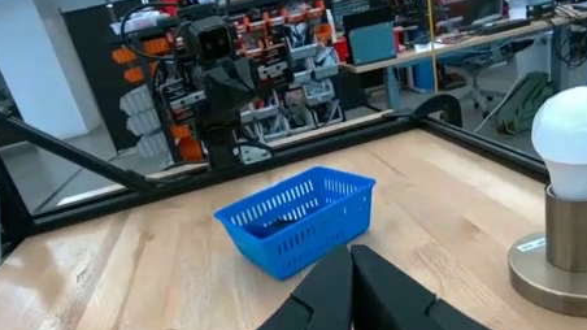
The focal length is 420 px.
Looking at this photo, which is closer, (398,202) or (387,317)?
(387,317)

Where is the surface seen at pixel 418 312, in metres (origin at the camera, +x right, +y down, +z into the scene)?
(0.020, 0.024, 0.066)

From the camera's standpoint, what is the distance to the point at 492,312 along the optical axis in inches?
12.12

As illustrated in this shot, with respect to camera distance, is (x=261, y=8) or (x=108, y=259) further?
(x=261, y=8)

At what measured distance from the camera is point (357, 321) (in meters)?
0.086

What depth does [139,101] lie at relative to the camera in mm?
2537

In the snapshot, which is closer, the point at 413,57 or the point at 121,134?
the point at 413,57

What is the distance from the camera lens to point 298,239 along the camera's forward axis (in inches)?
16.06

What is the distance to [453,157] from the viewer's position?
607 millimetres

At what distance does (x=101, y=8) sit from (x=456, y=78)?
289.7 centimetres

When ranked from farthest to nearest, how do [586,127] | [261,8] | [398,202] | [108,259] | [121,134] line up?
[121,134] → [261,8] → [108,259] → [398,202] → [586,127]

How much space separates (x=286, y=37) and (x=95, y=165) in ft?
5.183

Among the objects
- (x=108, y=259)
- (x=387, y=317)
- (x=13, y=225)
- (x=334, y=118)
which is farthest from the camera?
(x=334, y=118)

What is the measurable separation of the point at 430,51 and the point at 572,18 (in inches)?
32.42

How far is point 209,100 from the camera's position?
571mm

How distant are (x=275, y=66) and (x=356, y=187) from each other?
0.241m

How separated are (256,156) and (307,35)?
4.998ft

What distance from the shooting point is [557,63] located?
256.7 cm

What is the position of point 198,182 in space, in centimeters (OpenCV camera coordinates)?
(-16.3, 3.1, 72.9)

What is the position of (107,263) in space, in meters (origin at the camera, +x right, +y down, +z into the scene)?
(-0.240, 0.127, 0.544)

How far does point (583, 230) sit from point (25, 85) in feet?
17.122

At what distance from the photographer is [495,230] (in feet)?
1.341

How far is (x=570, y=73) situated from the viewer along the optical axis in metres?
2.740
